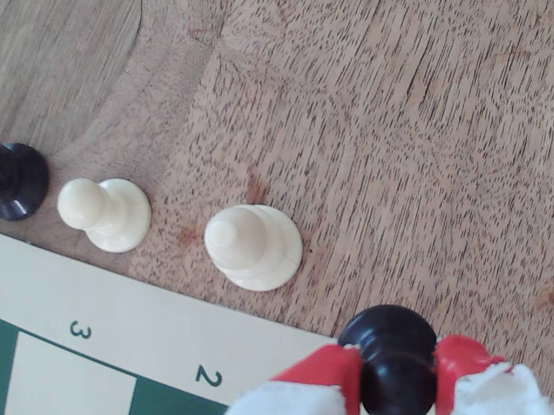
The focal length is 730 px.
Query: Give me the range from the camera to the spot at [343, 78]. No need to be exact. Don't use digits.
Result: seven inches
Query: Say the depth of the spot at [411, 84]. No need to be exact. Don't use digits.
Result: seven inches
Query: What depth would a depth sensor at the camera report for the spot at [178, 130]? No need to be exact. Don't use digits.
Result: seven inches
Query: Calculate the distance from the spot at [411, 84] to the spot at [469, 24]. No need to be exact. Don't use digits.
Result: one inch
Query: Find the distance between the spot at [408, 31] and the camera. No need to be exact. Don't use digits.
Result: seven inches
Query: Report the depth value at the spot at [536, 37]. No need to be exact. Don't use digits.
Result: seven inches
